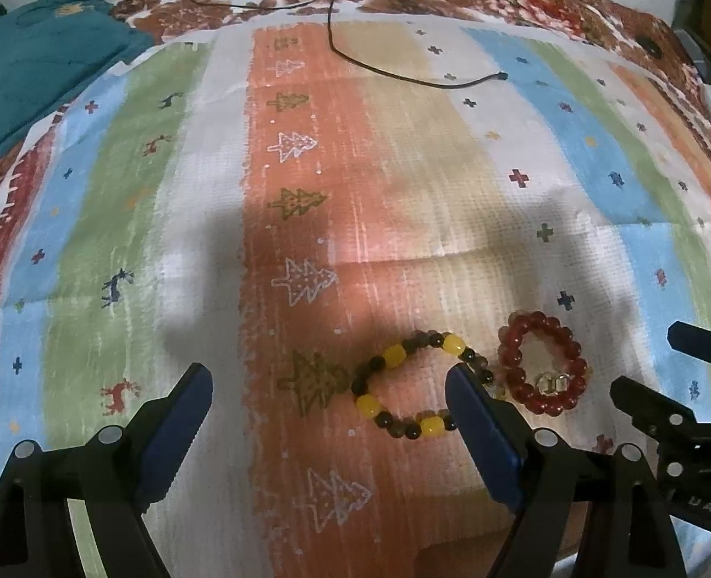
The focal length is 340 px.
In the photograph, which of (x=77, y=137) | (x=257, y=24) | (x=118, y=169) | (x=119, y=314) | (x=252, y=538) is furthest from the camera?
(x=257, y=24)

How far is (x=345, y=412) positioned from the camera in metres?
0.183

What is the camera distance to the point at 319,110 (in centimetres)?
28.8

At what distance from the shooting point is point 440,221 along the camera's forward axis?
0.791ft

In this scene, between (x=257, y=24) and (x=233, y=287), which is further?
(x=257, y=24)

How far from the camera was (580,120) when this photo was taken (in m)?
0.310

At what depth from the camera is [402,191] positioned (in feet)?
0.825

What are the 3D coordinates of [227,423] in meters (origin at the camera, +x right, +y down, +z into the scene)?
(-0.073, 0.079, 0.175)

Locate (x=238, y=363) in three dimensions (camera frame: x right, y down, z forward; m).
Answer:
(-0.069, 0.045, 0.191)

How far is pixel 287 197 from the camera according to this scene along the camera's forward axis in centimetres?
24.4

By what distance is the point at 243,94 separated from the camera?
29.8 cm

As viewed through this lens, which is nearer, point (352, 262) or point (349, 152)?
point (352, 262)

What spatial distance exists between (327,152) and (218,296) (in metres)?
0.149

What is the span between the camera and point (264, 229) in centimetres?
23.1

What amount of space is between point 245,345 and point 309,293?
0.052 meters

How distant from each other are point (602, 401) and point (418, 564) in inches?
6.52

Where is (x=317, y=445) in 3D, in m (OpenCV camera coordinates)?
(-0.020, 0.087, 0.172)

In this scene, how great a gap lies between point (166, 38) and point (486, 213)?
57.0 cm

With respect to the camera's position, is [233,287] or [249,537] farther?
[233,287]

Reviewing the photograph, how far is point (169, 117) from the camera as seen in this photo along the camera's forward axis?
287mm

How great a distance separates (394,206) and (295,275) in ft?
0.297

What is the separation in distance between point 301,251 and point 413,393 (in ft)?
0.386

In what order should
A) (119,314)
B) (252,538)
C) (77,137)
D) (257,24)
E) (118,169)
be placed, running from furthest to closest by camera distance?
(257,24), (77,137), (118,169), (119,314), (252,538)
